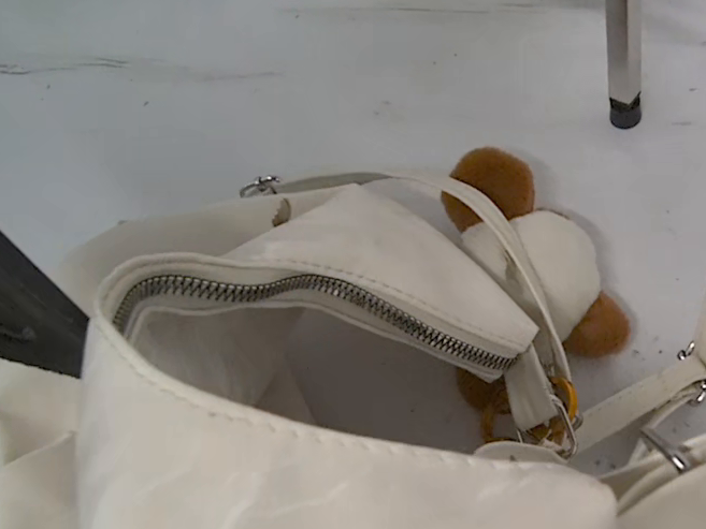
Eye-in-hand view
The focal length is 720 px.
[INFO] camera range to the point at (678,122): 34.4 cm.
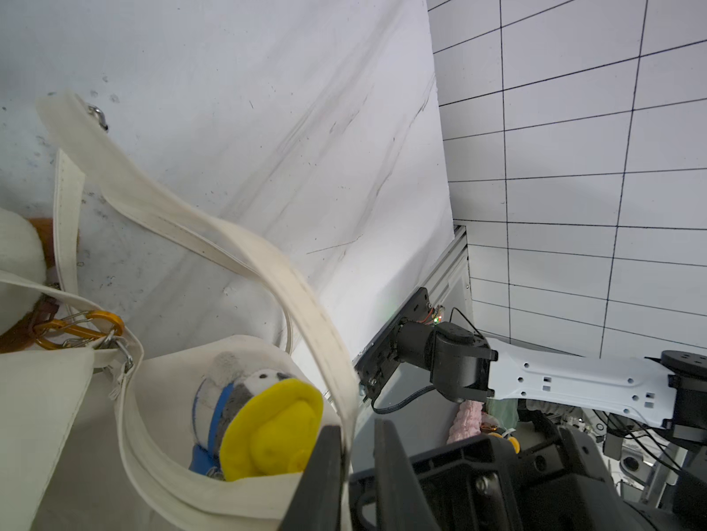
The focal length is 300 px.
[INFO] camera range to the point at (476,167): 57.3 cm.
